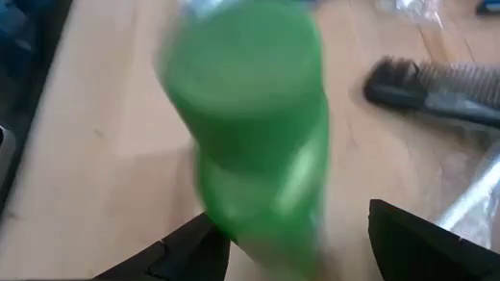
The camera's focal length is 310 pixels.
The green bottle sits 66 mm from the gripper's fingertips.
